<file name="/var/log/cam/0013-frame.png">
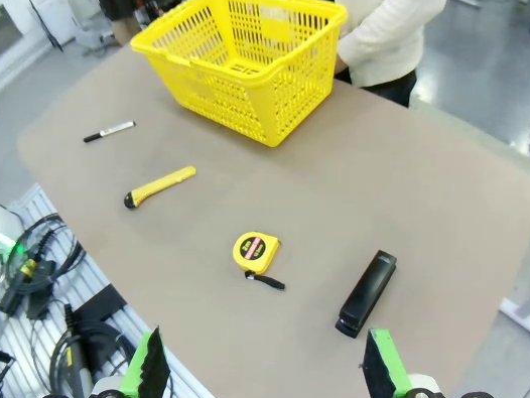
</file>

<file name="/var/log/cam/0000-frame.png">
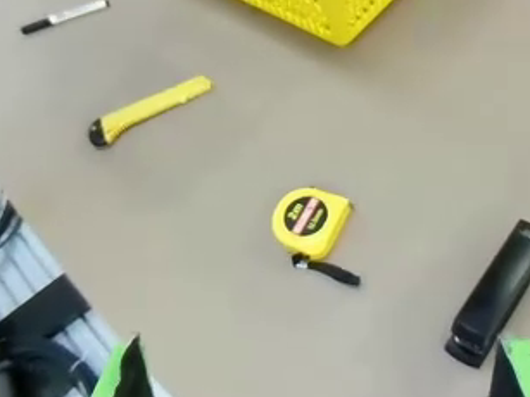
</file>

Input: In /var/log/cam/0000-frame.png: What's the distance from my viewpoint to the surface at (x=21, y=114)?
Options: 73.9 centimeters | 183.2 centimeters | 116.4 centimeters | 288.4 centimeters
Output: 73.9 centimeters
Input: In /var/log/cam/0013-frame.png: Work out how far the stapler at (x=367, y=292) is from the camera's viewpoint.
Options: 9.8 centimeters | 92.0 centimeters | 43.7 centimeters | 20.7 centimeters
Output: 43.7 centimeters
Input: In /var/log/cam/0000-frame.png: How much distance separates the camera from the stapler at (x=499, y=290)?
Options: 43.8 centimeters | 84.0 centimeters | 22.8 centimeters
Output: 43.8 centimeters
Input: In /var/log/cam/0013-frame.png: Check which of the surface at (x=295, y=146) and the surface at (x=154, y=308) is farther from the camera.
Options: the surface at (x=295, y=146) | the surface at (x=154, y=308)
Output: the surface at (x=295, y=146)
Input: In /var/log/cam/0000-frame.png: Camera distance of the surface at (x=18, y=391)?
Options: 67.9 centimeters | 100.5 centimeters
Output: 67.9 centimeters
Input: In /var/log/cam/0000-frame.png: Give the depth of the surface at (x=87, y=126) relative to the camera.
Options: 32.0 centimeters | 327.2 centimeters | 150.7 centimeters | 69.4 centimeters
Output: 69.4 centimeters
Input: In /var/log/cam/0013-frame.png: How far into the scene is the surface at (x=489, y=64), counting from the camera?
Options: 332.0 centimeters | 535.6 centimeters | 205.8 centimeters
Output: 205.8 centimeters
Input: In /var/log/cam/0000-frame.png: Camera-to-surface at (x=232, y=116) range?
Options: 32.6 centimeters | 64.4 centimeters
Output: 64.4 centimeters
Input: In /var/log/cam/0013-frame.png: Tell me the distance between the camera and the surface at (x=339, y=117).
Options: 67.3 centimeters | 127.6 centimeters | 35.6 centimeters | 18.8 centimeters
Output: 67.3 centimeters
